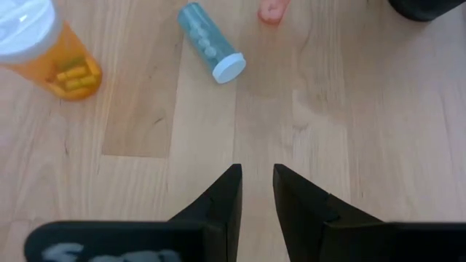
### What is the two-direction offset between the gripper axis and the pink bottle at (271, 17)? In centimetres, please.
right 2.2 centimetres, then up 7.9 centimetres

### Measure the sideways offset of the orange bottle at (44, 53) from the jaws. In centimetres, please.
left 10.7 centimetres

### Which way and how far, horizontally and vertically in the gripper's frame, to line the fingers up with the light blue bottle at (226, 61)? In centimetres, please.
left 1.6 centimetres, then up 4.4 centimetres

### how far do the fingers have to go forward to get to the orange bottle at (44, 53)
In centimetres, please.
2.9 centimetres

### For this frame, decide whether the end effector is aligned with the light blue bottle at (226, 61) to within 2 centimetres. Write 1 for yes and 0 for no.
0

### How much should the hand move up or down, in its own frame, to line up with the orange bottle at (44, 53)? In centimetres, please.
up 5.2 centimetres

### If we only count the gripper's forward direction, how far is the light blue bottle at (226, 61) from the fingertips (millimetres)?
79 millimetres

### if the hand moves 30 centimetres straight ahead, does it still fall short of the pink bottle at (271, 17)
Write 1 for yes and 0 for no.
0

